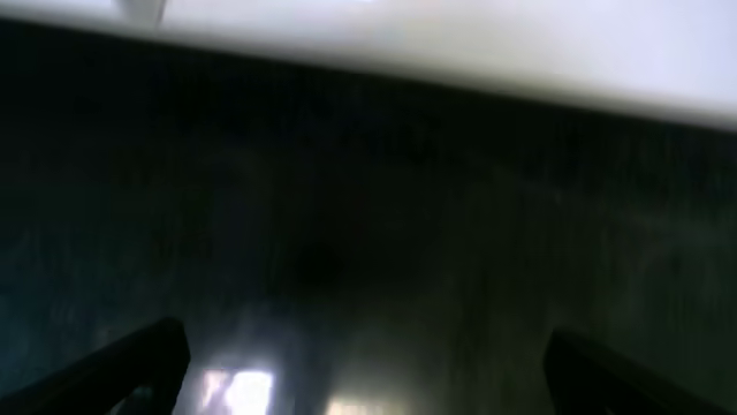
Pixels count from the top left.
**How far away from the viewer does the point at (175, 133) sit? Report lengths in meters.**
Estimated at 0.228 meters.

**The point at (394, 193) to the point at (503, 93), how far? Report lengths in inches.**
It's about 3.7 inches.

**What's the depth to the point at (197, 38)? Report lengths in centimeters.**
Roughly 15.0 centimeters.

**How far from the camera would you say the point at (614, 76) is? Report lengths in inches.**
I'd estimate 6.6 inches.

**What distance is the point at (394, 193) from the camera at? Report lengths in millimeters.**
239 millimeters, roughly.

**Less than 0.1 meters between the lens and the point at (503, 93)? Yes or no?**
No.

